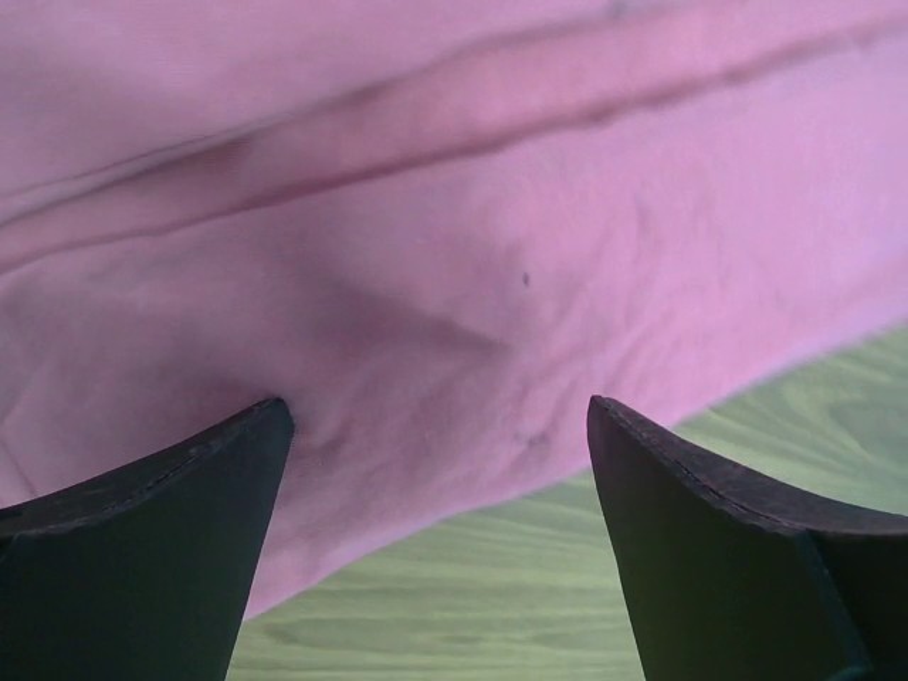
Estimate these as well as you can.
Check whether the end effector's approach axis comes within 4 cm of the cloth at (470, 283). yep
